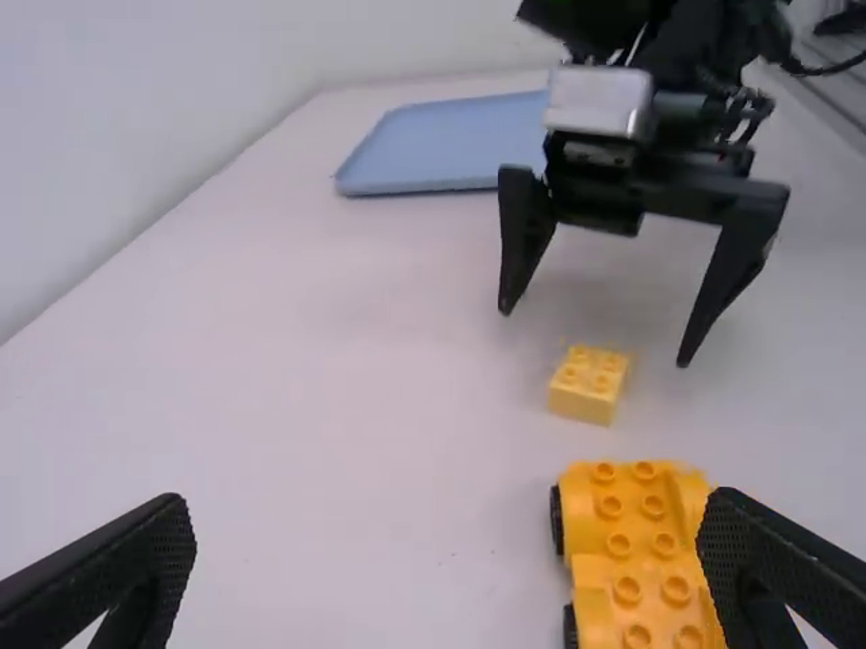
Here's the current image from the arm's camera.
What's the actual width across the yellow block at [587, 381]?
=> Around 3.2 centimeters
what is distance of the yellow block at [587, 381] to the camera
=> Around 26.7 centimeters
